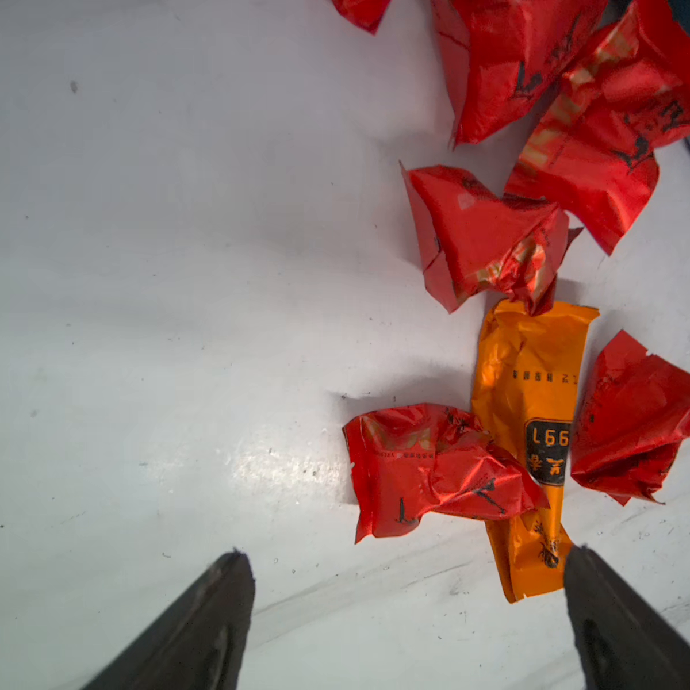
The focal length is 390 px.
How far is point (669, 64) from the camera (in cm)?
15.1
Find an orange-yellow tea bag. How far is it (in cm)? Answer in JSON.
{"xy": [529, 348], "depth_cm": 17.5}
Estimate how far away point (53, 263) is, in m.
0.14
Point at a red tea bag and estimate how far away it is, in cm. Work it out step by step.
Location: (429, 463)
Opposite edges: (352, 479), (509, 453)
Span in pixels = sqrt((509 - 352)**2 + (479 - 453)**2) = 159 px
Physical span ~ 6.8 cm
Depth = focal length * physical span / span in pixels = 390 * 6.8 / 159 = 16.7 cm
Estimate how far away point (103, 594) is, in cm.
16.4
